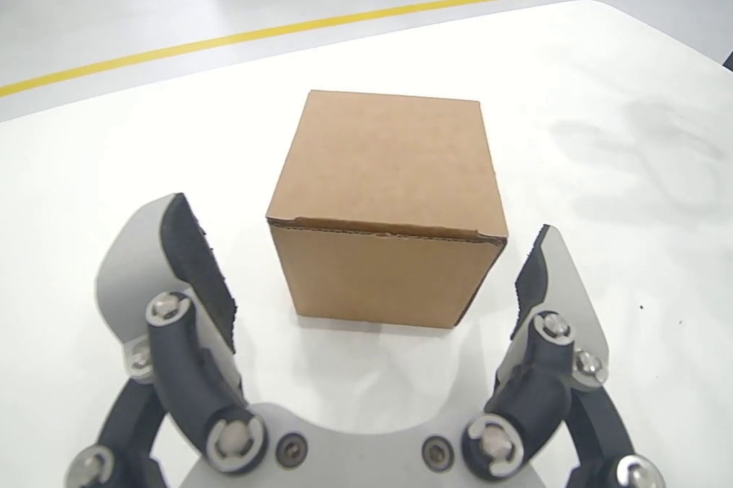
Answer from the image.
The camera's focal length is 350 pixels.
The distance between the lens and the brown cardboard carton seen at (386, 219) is 114 millimeters.
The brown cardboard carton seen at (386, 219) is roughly 79 millimeters across.
